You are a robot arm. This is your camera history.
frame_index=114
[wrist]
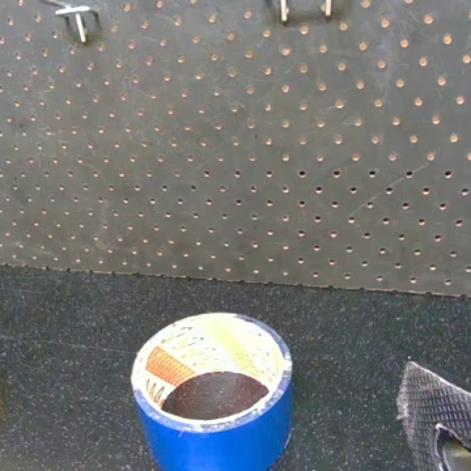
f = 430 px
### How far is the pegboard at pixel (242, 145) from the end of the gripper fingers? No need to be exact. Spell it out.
Twenty-eight centimetres

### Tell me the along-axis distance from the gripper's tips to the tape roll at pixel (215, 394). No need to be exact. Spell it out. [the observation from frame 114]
Twelve centimetres

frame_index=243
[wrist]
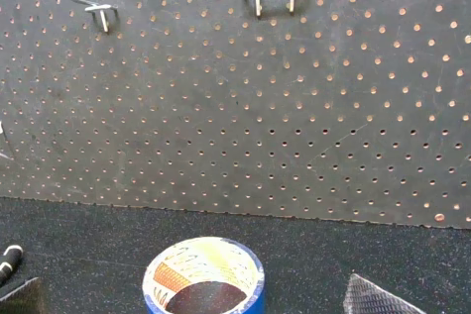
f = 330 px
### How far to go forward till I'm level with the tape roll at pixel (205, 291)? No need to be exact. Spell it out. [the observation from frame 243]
Thirteen centimetres

